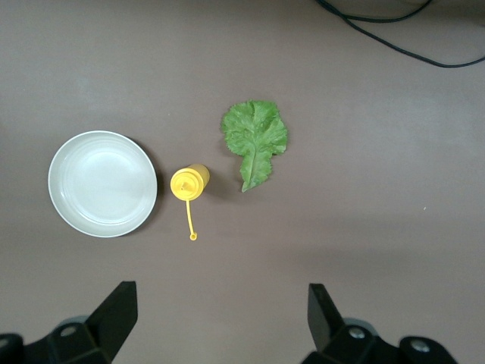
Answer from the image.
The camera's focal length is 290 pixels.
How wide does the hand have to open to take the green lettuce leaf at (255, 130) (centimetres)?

10.7 cm

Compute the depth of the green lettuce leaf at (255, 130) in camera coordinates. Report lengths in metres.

0.538 m

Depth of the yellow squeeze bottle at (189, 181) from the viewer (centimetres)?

40.9 cm

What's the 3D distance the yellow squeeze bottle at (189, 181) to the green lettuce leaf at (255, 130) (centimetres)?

18.6 cm

